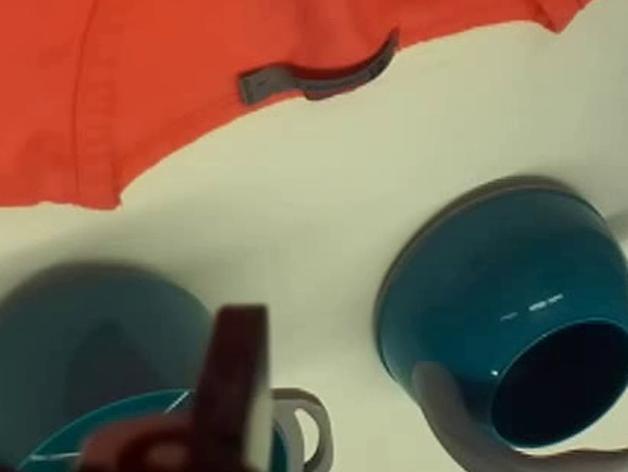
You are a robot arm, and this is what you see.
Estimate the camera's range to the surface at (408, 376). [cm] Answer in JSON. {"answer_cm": 52.2}
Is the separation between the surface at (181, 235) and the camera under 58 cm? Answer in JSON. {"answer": true}
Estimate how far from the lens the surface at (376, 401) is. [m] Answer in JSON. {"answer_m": 0.566}
